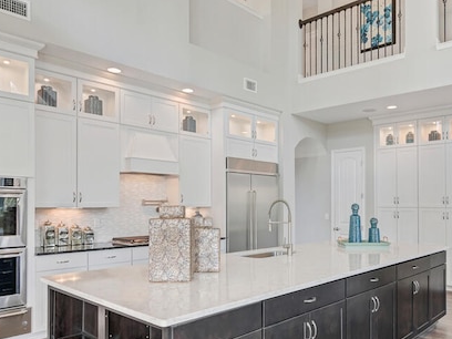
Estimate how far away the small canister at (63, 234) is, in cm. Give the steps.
Opposite edges: (63, 223), (63, 246)
Actual size: about 27.5 cm
Size in the image = 246 - 223 = 23 px
Focal length: about 390 px
Distance = focal length * actual size / size in the image = 390 * 27.5 / 23 = 466.3 cm
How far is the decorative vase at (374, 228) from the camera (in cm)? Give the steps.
Opposite edges: (374, 217), (374, 243)
Actual size: about 26.8 cm
Size in the image = 243 - 217 = 26 px
Distance = focal length * actual size / size in the image = 390 * 26.8 / 26 = 402.0 cm
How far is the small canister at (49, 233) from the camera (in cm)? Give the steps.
Opposite edges: (48, 220), (48, 248)
Actual size: about 31.4 cm
Size in the image = 248 - 220 = 28 px
Distance = focal length * actual size / size in the image = 390 * 31.4 / 28 = 437.4 cm
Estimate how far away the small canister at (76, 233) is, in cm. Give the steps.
Opposite edges: (75, 224), (76, 246)
Actual size: about 25.9 cm
Size in the image = sqrt((76 - 75)^2 + (246 - 224)^2) = 22 px
Distance = focal length * actual size / size in the image = 390 * 25.9 / 22 = 459.1 cm
